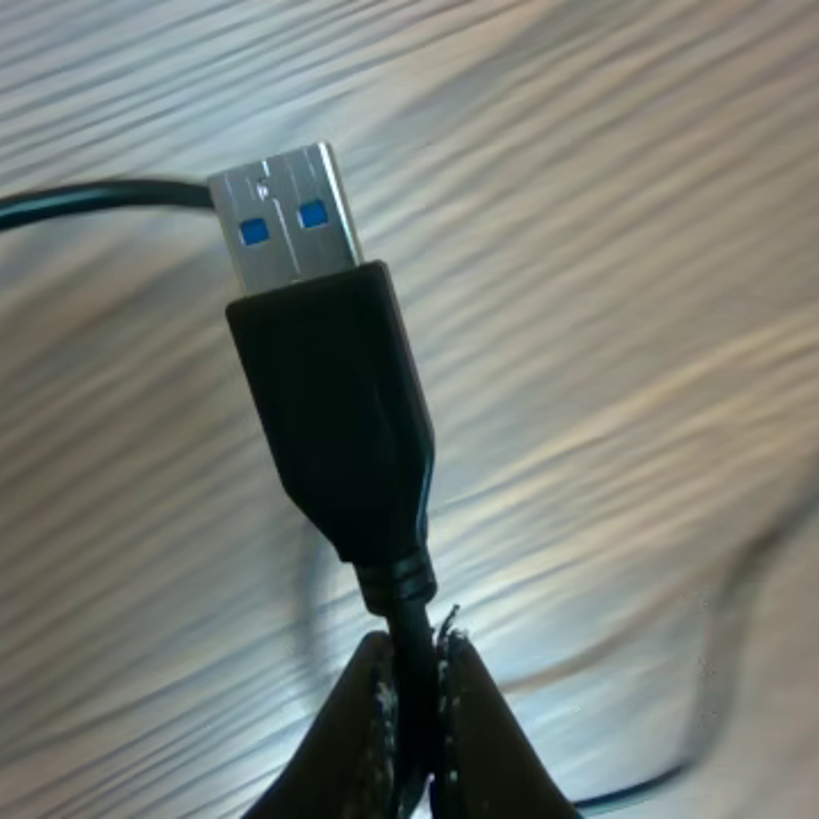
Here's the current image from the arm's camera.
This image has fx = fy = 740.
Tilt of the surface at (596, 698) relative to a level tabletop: 0 degrees
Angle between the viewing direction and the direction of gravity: 17 degrees
